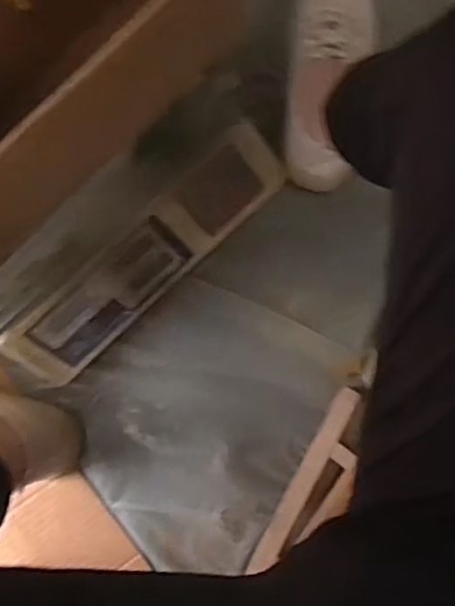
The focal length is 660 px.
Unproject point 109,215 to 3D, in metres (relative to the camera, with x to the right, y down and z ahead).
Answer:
(-0.108, -0.081, 0.610)

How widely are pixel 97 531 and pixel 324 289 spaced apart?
0.373m

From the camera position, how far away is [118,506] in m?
0.753

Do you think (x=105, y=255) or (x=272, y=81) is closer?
(x=105, y=255)

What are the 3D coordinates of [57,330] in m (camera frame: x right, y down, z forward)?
(-0.175, 0.028, 0.687)

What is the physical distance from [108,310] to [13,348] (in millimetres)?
103

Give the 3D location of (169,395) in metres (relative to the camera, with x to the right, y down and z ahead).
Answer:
(-0.065, 0.104, 0.750)

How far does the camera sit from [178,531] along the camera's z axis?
75.2 centimetres

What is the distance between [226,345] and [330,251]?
15.8cm

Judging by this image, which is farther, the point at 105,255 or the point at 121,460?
the point at 121,460

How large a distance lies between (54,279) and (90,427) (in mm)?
192

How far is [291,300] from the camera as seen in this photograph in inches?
28.55

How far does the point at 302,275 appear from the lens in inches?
28.19

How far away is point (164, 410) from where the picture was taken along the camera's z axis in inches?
29.52

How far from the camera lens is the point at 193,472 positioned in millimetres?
746

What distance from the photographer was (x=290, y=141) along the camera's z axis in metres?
0.684

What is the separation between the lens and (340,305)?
2.317ft

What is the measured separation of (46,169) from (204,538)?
0.490 meters

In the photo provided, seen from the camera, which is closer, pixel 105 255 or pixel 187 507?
pixel 105 255

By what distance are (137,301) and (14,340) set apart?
131 mm

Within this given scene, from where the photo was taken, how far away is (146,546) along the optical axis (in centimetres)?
75.4
